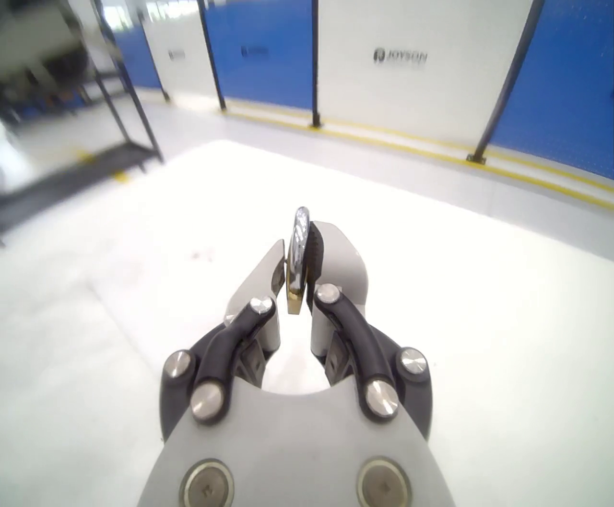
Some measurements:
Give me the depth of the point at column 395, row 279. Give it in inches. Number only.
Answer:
10.6
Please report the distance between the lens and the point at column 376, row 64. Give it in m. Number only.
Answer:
1.747
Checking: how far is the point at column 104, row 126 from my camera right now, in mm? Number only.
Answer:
2476
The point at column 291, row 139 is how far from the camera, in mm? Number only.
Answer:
2145
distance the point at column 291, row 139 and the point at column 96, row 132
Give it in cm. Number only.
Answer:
215.0
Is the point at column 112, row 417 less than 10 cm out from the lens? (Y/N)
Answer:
N.
